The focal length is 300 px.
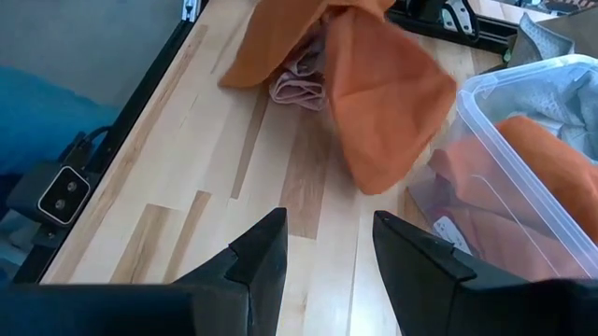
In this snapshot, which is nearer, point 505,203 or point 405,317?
point 405,317

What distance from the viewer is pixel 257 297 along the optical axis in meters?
0.06

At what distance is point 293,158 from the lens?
1.197ft

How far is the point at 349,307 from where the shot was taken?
0.29 m

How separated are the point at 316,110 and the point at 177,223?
22.4cm

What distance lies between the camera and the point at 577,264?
18.6 cm

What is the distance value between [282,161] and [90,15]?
188.0 centimetres

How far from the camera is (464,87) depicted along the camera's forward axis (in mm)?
246

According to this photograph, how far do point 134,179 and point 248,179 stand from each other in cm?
12.0

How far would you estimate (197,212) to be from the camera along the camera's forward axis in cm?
31.3

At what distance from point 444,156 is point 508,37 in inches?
16.79

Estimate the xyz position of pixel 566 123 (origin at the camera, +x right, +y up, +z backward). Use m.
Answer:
(0.341, 0.061, -0.384)

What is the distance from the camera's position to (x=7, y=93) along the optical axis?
59.6 cm

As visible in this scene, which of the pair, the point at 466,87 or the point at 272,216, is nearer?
the point at 272,216

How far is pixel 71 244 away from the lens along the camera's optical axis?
27.9cm

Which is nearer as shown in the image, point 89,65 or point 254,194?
point 254,194

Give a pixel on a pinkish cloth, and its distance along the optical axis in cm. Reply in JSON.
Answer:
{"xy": [299, 79], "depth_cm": 37.9}

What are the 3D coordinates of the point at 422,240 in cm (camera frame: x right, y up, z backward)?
(3.2, -1.8, -7.8)
